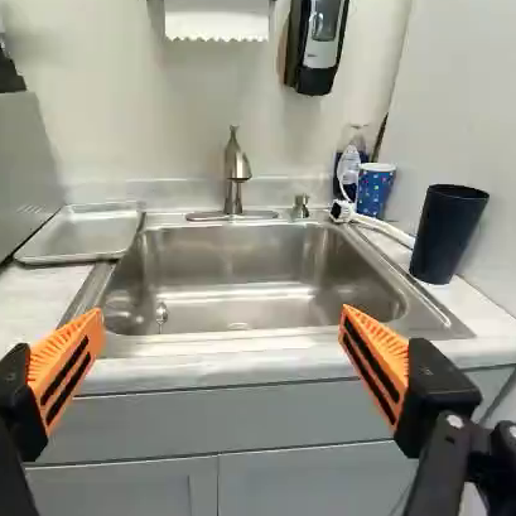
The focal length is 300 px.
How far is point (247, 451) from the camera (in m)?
0.47
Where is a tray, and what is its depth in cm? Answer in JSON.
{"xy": [81, 236], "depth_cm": 72.6}
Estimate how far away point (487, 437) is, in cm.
10.3
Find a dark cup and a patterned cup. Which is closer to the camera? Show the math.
Dark cup: at (448, 234), depth ~ 51.6 cm
Patterned cup: at (374, 191), depth ~ 77.1 cm
Compare the depths: 51.6 < 77.1
Closer: dark cup
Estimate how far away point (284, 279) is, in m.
0.87
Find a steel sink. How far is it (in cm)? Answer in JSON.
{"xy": [237, 290], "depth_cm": 85.7}
